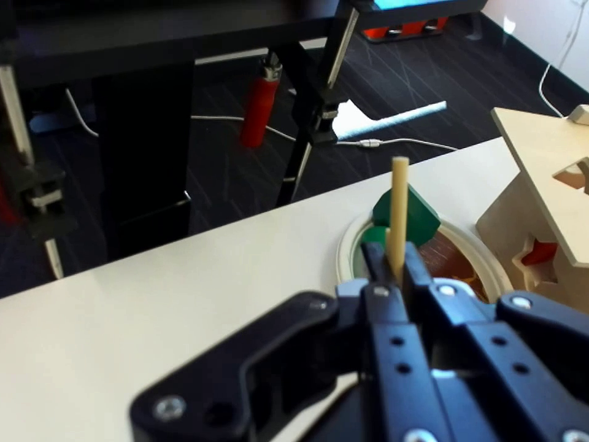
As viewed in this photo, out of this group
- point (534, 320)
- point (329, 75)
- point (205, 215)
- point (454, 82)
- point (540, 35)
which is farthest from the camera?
point (540, 35)

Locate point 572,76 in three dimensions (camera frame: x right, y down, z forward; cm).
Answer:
(151.0, -78.5, 241.3)

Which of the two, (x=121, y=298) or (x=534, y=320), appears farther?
(x=121, y=298)

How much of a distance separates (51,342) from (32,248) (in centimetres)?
102.1

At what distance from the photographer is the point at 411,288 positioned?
13.8cm

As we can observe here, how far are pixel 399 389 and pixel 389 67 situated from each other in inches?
88.72

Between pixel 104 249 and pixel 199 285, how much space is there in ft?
3.206

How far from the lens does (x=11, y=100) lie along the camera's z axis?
7.54 inches

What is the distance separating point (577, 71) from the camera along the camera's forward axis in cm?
239.0

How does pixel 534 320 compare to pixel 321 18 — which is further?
pixel 321 18

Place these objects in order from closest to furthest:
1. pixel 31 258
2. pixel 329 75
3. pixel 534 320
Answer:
1. pixel 534 320
2. pixel 329 75
3. pixel 31 258

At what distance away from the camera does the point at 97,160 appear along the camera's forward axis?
4.477 ft

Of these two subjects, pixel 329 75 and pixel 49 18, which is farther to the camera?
pixel 329 75

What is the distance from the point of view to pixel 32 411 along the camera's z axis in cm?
23.8

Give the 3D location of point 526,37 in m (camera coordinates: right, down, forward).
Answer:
(1.337, -1.059, 2.567)

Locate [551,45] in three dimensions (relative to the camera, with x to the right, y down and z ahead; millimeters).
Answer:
(1424, -973, 2464)

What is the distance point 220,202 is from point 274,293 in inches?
43.18

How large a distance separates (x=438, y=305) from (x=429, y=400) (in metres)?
0.046

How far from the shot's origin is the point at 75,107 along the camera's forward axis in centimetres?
145.3

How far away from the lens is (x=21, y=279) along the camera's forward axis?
1.089m

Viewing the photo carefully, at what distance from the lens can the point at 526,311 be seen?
0.115 meters

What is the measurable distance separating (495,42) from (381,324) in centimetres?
303.7

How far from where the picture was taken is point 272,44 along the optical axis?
0.930ft
